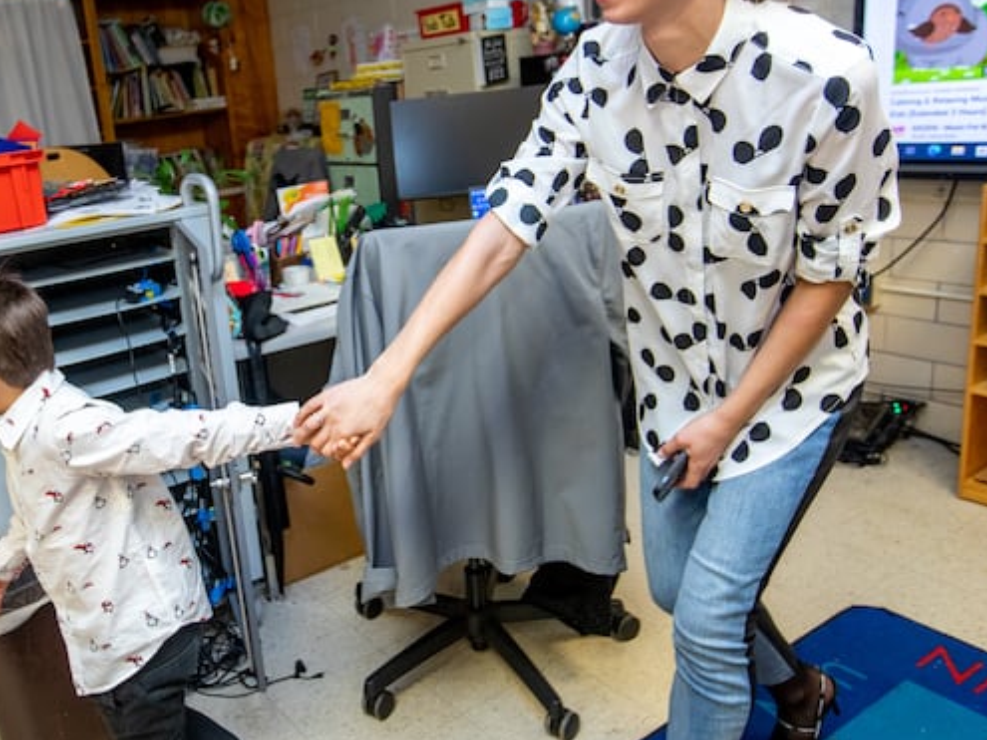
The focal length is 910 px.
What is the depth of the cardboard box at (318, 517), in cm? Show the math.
Edge pixels: (324, 464), (323, 572)
True size: about 28.8 cm
Size in the image = sqrt((324 - 323)^2 + (572 - 464)^2) = 108 px
Distance from the camera = focal length * true size / size in the image = 910 * 28.8 / 108 = 242.7 cm
